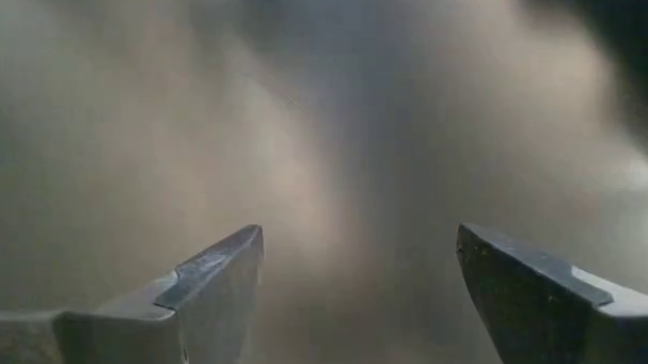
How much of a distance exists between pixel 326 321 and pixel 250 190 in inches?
3.25

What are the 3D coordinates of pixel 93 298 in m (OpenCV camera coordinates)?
(-0.124, 0.063, 0.189)

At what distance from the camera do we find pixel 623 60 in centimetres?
21.1

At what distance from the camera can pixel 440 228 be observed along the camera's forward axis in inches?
7.41

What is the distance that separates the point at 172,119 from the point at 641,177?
276mm

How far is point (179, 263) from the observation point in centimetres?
19.1

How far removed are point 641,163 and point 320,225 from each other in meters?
0.186

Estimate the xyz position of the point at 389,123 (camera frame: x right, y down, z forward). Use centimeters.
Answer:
(3.9, -3.5, 20.7)

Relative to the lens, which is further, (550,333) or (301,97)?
(301,97)

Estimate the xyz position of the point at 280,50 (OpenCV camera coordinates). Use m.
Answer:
(-0.028, -0.085, 0.225)

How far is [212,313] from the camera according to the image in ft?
0.234

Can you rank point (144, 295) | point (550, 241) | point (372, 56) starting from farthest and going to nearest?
point (372, 56) > point (550, 241) > point (144, 295)

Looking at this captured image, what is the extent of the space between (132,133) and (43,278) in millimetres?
93

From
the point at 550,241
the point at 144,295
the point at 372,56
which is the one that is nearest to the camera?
the point at 144,295

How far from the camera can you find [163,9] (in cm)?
23.9

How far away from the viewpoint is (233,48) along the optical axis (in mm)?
227

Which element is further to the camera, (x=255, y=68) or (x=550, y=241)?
(x=255, y=68)

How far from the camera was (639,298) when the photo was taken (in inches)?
2.40

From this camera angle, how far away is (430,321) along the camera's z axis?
0.576 ft

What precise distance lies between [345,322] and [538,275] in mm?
125

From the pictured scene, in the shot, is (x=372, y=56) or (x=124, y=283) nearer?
(x=124, y=283)

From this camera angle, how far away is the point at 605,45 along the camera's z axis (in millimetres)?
214

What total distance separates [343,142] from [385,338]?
0.357 feet
